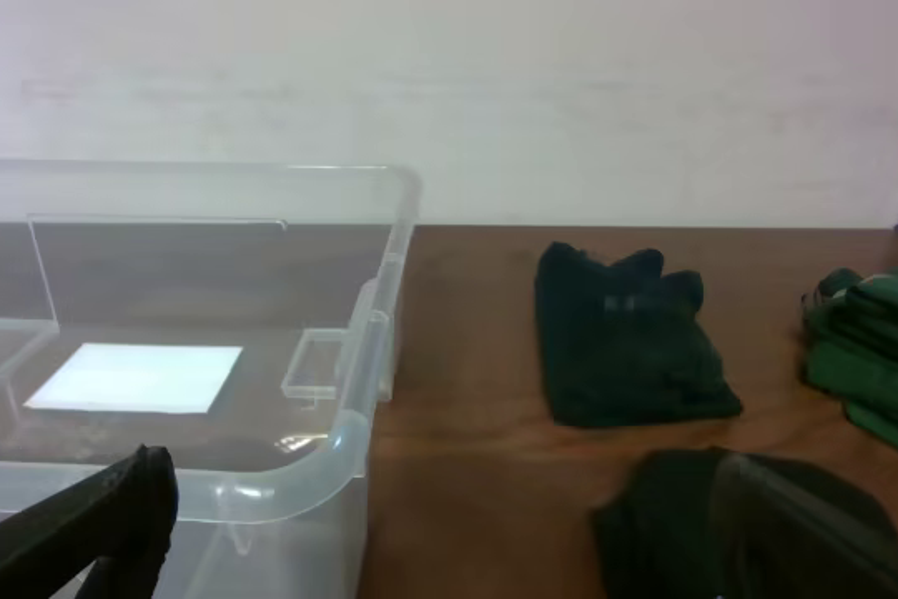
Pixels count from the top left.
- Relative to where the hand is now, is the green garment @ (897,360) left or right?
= right
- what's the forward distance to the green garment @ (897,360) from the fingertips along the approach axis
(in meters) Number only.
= 0.22
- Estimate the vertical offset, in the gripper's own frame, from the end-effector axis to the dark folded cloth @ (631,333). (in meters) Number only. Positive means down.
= 0.11
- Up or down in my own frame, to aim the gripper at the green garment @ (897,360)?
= down
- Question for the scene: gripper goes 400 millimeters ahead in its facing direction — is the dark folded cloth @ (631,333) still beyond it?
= no
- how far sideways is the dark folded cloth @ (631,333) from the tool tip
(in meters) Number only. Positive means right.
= 0.13
